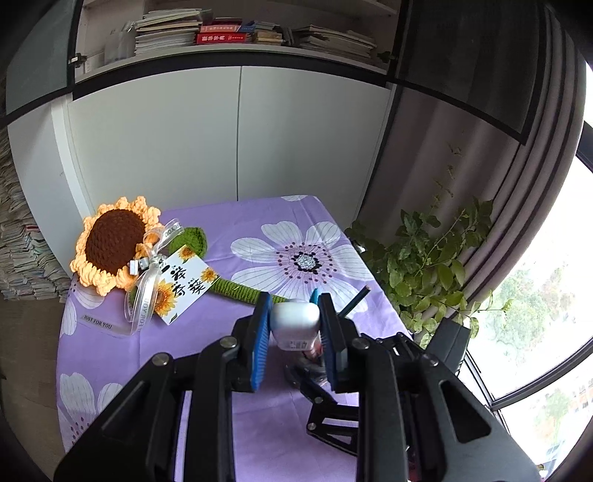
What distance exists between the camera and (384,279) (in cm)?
58.2

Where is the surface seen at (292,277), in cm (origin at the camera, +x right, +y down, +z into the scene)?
(-0.9, 5.9, 37.8)

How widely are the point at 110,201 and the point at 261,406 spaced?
72.0 cm

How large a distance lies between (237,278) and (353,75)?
697 millimetres

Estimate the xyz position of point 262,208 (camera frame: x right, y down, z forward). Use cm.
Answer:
(-7.8, -7.5, 50.4)

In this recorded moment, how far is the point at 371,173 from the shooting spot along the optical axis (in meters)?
0.905

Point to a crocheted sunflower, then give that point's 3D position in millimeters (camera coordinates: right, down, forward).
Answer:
(114, 248), at (-294, 10, 279)

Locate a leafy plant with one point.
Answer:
(426,259)

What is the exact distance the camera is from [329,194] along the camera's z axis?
88.1 centimetres

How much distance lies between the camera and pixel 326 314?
0.100 meters

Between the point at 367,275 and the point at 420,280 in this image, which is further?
the point at 420,280

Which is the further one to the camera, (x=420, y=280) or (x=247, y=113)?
(x=420, y=280)

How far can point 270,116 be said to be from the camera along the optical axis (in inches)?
23.09

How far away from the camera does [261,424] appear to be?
0.203 metres

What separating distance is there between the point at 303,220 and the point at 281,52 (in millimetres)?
482

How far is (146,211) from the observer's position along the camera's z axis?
354 mm

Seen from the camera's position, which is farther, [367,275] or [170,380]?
[367,275]

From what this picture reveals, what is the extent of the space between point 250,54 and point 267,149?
0.308 m

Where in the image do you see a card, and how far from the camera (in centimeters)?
(182, 285), 29.9 centimeters

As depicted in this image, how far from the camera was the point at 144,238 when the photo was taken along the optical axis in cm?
32.4
